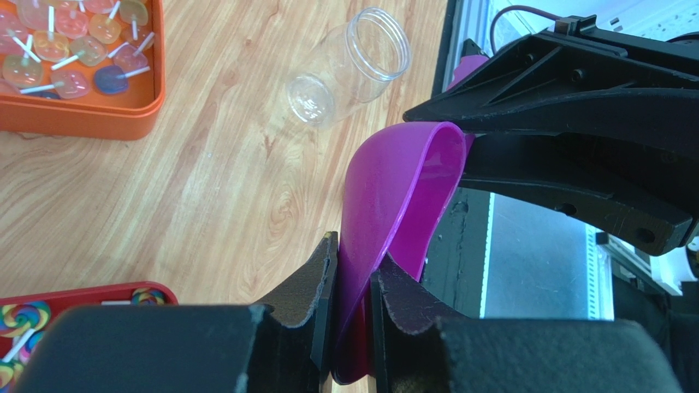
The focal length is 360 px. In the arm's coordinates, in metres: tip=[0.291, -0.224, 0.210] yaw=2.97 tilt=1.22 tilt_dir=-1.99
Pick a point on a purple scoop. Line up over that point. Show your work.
Purple scoop: pixel (406, 164)
Spot straight below the gripper: (225, 270)
Offset right in the image ≈ -0.007 m (as if seen from straight overhead; perspective puts the point's pixel right of the landing spot)
Offset up in the image ≈ 0.021 m
Image right, in the arm's axes = (cos(yaw), sin(yaw)) = (cos(2.97), sin(2.97)) = (-0.985, 0.171)
Image up, in the arm's axes = (-sin(yaw), cos(yaw)) = (-0.171, -0.985)
Move = offset right × image right + offset up × image up = -0.007 × (-0.985, 0.171) + 0.021 × (-0.171, -0.985) = (0.003, -0.022) m
Goal = tip + move = (0.291, -0.224) + (0.003, -0.022) = (0.294, -0.246) m
Distance to move = √(0.003² + (-0.022)²) = 0.022 m
Lined up before the move (within 0.02 m)? 0.022 ≥ 0.02, so no
